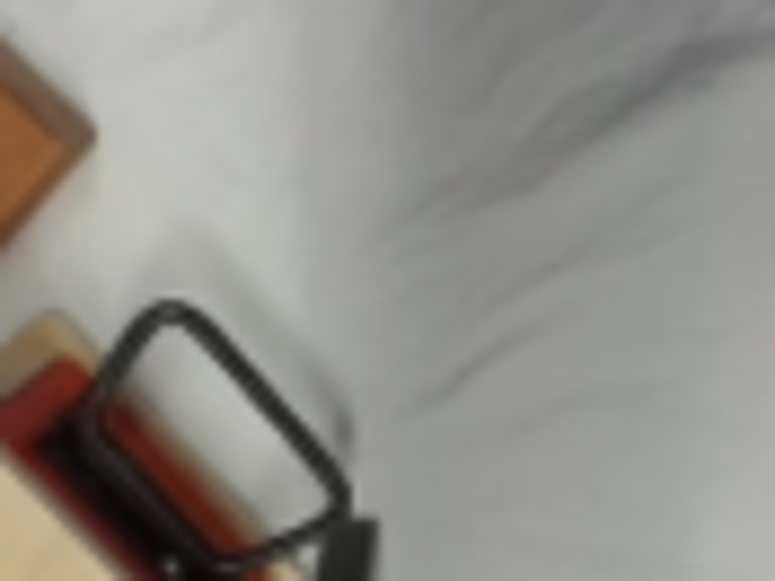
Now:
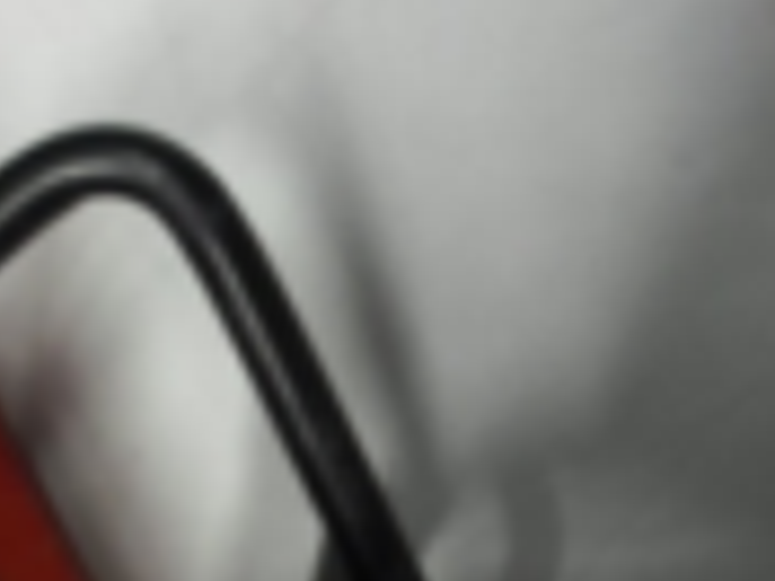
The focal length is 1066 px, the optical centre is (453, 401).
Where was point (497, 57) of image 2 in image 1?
[349, 193]
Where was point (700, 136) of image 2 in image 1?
[427, 203]
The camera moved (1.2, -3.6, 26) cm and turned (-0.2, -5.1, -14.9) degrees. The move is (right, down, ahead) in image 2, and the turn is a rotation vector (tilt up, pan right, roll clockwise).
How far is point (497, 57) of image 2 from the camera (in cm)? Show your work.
Match in image 1: (349, 193)
Lens distortion: small
Corrected for the turn = (349, 193) rotated by (0.2, 5.1, 14.9) degrees = (500, 182)
Parallax in y = 182 - 57 = 125 px
Pixels from centre = 182 - 401 = -219 px
Depth = (focal length * move down - pixels from centre * move ahead) / parallax = (1066 * (-3.6) - (-219) * 26) / 125 = (-3837.6 - (-5694)) / 125 = 1856.4 / 125 = 14.9 cm
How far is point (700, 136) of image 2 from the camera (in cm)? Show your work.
Match in image 1: (427, 203)
Lens distortion: small
Corrected for the turn = (427, 203) rotated by (0.2, 5.1, 14.9) degrees = (574, 211)
Parallax in x = 574 - 700 = -126 px
Pixels from centre = 574 - 453 = 121 px
Depth = (focal length * move right - pixels from centre * move ahead) / parallax = (1066 * 1.2 - 121 * 26) / (-126) = (1279.2 - 3146) / (-126) = -1866.8 / (-126) = 14.8 cm
